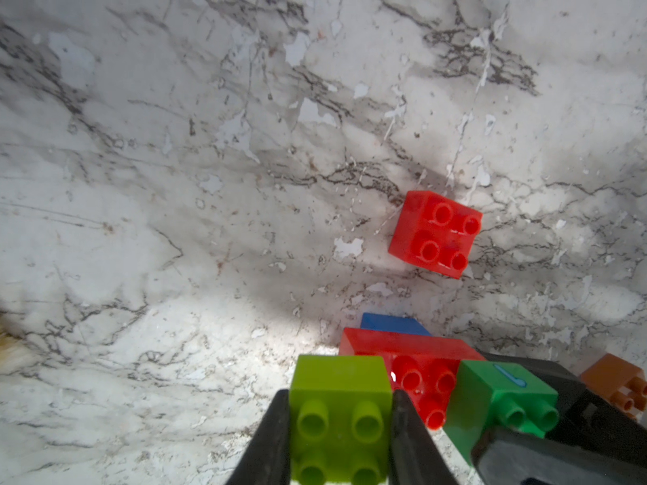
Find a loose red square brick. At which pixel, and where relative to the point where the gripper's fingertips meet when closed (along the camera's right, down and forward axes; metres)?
(435,233), offset (0.047, -0.056, 0.028)

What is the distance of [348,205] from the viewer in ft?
0.439

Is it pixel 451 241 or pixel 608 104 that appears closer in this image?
pixel 451 241

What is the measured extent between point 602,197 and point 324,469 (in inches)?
8.36

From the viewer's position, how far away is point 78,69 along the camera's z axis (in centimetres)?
10.7

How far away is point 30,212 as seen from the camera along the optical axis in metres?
0.112

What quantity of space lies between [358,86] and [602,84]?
0.145m

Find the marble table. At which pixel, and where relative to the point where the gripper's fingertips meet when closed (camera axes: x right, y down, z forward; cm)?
(154, 168), offset (-7.4, -8.1, 2.2)

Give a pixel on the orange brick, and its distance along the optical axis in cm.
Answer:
(616, 386), 16.8 cm

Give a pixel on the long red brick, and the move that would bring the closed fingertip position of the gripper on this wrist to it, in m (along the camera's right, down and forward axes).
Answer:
[401, 353], offset (0.027, -0.011, 0.012)

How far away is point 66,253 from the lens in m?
0.116

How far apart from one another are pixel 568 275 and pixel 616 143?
7.9 cm

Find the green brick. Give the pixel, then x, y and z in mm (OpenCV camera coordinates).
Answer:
[497, 394], at (62, 51, 93)

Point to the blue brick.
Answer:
[390,324]

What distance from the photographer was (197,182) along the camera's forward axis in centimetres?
12.0

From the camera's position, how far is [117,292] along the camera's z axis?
0.122 meters

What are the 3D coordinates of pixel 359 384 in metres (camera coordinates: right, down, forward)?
(0.011, 0.038, 0.077)

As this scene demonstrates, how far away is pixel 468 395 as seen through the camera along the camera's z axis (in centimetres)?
10.3

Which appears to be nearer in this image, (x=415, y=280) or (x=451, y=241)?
(x=451, y=241)

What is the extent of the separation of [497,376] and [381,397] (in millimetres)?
59

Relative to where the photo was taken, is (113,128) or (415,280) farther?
(415,280)

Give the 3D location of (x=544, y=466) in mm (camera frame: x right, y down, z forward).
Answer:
(68, 64, 79)

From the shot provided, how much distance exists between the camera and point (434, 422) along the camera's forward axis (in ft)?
0.369
